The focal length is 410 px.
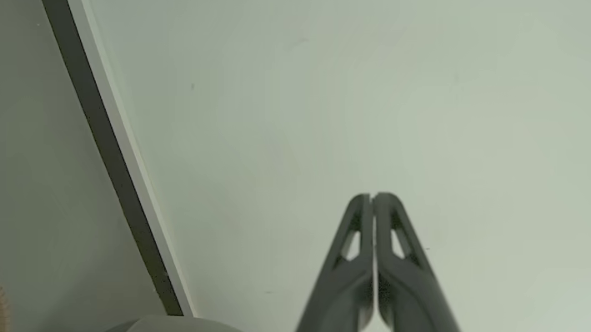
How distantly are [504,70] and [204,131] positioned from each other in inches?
19.77

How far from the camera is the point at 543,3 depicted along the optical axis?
518 mm

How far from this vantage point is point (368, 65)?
2.021ft

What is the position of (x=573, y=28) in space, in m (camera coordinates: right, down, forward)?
(0.396, -0.200, 0.526)

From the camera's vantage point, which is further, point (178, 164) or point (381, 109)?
point (178, 164)

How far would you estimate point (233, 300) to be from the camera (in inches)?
38.10

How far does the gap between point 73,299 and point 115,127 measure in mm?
301

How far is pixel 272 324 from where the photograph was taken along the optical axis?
993 mm

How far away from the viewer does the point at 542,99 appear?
1.922ft

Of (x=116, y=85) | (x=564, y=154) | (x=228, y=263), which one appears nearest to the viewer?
(x=564, y=154)

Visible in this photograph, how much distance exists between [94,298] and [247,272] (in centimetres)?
28.4

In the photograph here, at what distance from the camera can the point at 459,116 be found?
0.630 metres

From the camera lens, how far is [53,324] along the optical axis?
2.293 ft

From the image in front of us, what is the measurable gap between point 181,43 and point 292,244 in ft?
1.394

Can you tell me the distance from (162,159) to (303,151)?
0.856ft

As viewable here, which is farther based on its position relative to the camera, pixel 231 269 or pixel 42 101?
pixel 231 269

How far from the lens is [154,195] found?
83.7 centimetres

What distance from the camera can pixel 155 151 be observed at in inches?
30.58

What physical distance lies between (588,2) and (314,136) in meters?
0.454

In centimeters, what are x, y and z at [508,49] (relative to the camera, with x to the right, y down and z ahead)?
(31.4, -17.4, 55.9)

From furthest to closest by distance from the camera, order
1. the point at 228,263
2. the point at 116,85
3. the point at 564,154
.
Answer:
1. the point at 228,263
2. the point at 116,85
3. the point at 564,154

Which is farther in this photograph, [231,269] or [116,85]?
[231,269]

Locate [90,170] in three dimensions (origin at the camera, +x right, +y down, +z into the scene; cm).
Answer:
(-35.6, 0.9, 77.8)
